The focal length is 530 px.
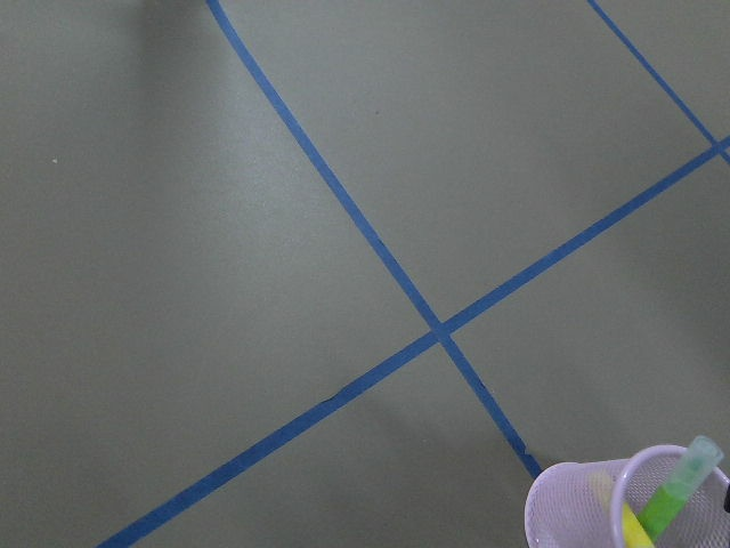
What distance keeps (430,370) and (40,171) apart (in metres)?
0.307

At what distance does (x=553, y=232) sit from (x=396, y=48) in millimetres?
222

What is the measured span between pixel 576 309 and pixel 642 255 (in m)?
0.096

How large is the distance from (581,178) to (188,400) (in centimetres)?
38.5

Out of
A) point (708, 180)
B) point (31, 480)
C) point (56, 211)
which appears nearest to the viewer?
point (31, 480)

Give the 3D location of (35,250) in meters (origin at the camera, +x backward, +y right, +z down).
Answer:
(-0.346, -0.215, -0.017)

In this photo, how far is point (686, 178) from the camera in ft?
1.714

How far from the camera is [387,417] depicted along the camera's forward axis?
1.189 ft

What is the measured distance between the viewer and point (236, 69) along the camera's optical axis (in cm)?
43.8

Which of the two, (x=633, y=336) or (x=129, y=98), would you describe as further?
(x=633, y=336)

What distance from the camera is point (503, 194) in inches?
18.07

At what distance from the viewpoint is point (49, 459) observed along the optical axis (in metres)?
0.305

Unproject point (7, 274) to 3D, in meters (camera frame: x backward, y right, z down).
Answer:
(-0.336, -0.228, -0.001)

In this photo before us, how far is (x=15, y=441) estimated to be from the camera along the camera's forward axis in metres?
0.304

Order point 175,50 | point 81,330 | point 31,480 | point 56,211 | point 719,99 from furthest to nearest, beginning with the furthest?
point 719,99, point 175,50, point 56,211, point 81,330, point 31,480

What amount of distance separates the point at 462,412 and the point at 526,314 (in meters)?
0.099

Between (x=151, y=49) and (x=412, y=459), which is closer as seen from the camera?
(x=412, y=459)

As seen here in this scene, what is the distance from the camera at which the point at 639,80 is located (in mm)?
561

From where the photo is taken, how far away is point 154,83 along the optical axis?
414 mm

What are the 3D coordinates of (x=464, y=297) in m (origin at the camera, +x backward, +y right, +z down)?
(-0.412, 0.078, 0.016)

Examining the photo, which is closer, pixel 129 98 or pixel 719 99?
pixel 129 98

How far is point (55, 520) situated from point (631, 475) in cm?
32.2

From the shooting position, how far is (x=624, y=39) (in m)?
0.580
